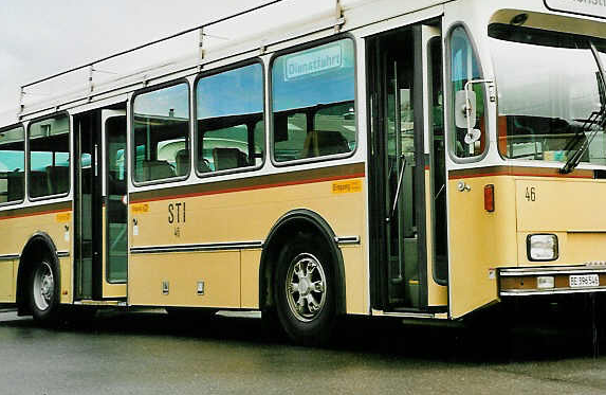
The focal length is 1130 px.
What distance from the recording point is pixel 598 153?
8.21 metres

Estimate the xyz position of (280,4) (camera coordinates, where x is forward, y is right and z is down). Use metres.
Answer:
(9.87, -0.19, -1.68)

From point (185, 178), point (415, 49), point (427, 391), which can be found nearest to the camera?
point (427, 391)

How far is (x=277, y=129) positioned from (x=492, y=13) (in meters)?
2.55

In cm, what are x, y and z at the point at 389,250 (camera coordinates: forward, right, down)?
(878, 67, 41)

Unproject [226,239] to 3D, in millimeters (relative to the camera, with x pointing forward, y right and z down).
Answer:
(10477, -697, 387)

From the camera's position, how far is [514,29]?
8.14 metres

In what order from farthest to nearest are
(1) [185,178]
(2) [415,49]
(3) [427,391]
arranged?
(1) [185,178] > (2) [415,49] > (3) [427,391]

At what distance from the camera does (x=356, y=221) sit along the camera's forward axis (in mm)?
8963

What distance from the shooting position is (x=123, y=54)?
1171cm

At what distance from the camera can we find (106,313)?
1591cm

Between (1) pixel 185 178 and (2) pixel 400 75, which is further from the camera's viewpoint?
(1) pixel 185 178

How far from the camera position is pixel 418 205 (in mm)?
8517

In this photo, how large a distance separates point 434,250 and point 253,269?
223 centimetres

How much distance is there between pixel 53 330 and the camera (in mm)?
12806

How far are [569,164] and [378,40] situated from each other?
1897 millimetres

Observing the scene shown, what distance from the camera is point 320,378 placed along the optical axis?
778 centimetres

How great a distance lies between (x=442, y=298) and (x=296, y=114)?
2260 millimetres

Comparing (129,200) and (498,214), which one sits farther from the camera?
(129,200)

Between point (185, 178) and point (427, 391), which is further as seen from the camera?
point (185, 178)

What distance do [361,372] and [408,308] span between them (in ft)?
2.67

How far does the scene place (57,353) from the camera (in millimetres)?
10254

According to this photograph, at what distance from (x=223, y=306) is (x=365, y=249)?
2147 mm
